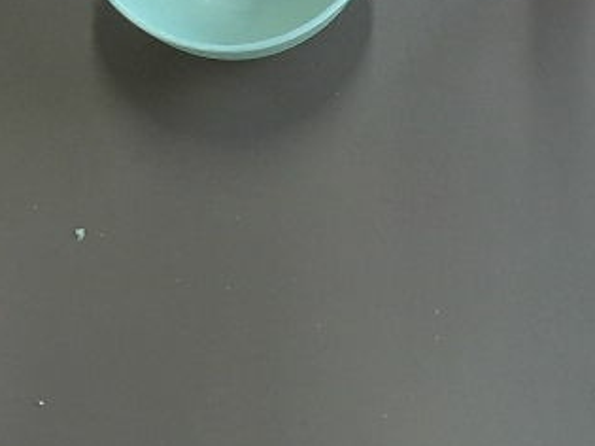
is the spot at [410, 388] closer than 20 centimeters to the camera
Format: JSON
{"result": false}
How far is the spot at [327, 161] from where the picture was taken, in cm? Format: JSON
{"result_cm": 42.2}
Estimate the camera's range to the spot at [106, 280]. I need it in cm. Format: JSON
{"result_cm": 42.0}
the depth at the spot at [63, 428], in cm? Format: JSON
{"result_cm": 41.1}
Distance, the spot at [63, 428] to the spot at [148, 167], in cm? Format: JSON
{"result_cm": 13.0}
